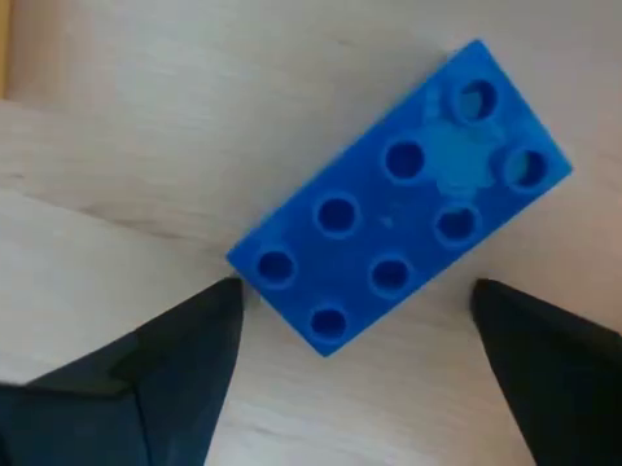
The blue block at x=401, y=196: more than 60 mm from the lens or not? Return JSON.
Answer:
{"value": true}
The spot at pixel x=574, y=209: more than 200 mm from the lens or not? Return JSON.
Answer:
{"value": false}
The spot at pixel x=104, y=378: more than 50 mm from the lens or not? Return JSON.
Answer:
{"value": true}
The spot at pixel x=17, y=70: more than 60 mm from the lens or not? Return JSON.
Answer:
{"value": true}
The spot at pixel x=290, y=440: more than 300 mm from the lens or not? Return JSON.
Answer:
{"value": false}
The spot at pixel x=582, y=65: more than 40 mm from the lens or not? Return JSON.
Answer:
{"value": true}
